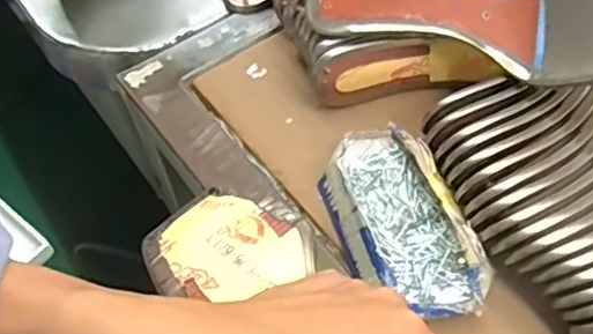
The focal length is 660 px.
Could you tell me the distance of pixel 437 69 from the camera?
0.48 metres

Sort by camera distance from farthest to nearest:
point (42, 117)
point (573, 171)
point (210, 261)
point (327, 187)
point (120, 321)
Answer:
point (42, 117) > point (327, 187) > point (573, 171) > point (210, 261) > point (120, 321)

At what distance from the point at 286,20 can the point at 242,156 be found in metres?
0.12

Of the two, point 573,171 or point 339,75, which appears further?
point 339,75

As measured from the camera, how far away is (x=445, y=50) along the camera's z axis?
1.557 feet

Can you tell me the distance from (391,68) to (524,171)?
0.13 meters

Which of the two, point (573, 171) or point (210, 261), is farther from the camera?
point (573, 171)

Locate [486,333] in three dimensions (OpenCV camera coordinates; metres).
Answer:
(0.107, 0.093, 0.373)

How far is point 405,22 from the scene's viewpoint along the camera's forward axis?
0.45 metres

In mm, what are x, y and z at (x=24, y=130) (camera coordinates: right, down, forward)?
(-615, -85, 1505)

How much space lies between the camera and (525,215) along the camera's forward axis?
0.38 meters

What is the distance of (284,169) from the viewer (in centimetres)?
46.3

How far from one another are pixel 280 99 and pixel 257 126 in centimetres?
3.0

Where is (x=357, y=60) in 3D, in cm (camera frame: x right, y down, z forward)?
(4.4, -7.6, 46.8)

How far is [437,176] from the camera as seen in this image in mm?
424

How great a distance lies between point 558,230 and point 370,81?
175mm

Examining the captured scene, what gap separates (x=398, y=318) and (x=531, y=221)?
16.4 cm

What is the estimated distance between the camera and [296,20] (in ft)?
1.64

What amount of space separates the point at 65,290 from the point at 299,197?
0.742ft

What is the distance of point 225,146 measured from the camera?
480 mm

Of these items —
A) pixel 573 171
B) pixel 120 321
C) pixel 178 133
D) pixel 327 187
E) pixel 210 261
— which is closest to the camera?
pixel 120 321

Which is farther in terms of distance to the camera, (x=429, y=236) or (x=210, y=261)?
(x=429, y=236)

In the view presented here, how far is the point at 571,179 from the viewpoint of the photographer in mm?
392
